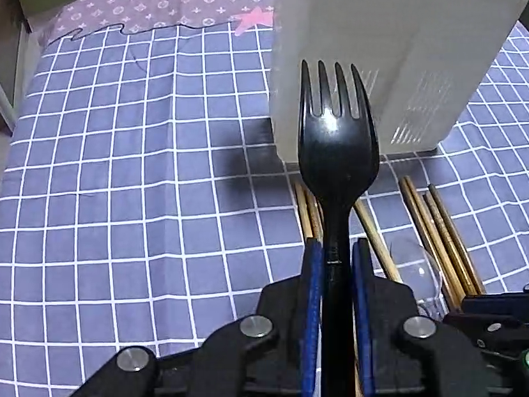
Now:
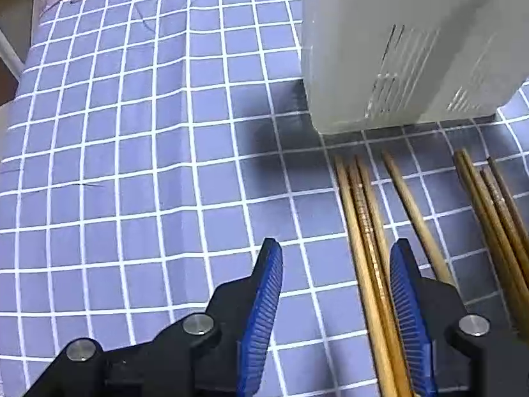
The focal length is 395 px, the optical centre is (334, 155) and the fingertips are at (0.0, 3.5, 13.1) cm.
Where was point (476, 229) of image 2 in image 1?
[417, 243]
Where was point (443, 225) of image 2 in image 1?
[388, 239]
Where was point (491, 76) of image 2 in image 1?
[427, 115]
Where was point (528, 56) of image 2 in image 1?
[458, 98]
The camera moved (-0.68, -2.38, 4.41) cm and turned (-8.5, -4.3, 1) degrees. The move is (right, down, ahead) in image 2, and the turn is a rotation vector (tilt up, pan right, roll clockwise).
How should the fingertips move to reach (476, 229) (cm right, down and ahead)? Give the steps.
In image 1: (417, 243)
Lens distortion: small
Corrected for the turn = (417, 243) rotated by (8.5, 4.3, -1) degrees = (447, 182)
Shift in y = 182 - 229 = -47 px
Pixels from centre = 182 - 155 = 27 px
Depth = (focal length * move down - pixels from centre * move ahead) / shift = (395 * (-2.38) - 27 * 4.41) / (-47) = (-940.1 - 119.07) / (-47) = -1059.17 / (-47) = 22.5 cm
Right of the camera: about 8.7 cm
Down from the camera: about 4.5 cm
From the fingertips = (right, down, depth) - fingertips = (8.7, 4.5, 22.5) - (0.0, 3.5, 13.1) = (8.7, 1.0, 9.4) cm
Would closing now pinch that exact spot? no
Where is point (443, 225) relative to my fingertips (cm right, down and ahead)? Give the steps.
In image 1: (388, 239)
Lens distortion: small
Corrected for the turn = (388, 239) rotated by (8.5, 4.3, -1) degrees = (418, 179)
Shift in y = 179 - 225 = -46 px
Pixels from centre = 179 - 155 = 24 px
Depth = (focal length * move down - pixels from centre * move ahead) / shift = (395 * (-2.38) - 24 * 4.41) / (-46) = (-940.1 - 105.84) / (-46) = -1045.94 / (-46) = 22.7 cm
Right of the camera: about 6.6 cm
Down from the camera: about 4.2 cm
From the fingertips = (right, down, depth) - fingertips = (6.6, 4.2, 22.7) - (0.0, 3.5, 13.1) = (6.6, 0.7, 9.6) cm
Would closing now pinch that exact spot? no
